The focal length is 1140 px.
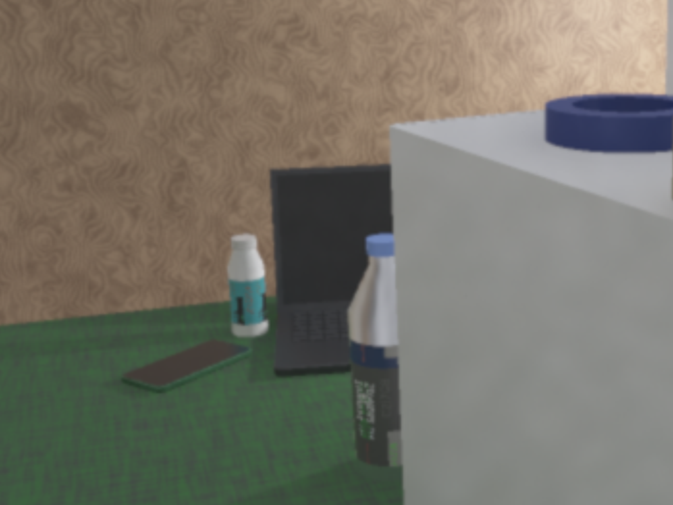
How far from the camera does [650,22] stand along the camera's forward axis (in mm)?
1896

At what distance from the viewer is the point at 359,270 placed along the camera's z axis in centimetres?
150.6

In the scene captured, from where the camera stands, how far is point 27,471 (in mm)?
1120

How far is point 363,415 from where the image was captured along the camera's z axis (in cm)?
103.6

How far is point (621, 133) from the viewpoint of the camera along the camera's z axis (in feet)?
2.369

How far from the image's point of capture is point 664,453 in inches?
23.13

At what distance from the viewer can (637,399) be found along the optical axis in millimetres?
604

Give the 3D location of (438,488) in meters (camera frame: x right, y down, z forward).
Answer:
(0.079, 0.182, 0.878)

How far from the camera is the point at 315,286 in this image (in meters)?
1.504

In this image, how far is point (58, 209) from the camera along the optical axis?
5.892ft

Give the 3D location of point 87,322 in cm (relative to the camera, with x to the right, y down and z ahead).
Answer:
(-31.6, 9.1, 154.0)
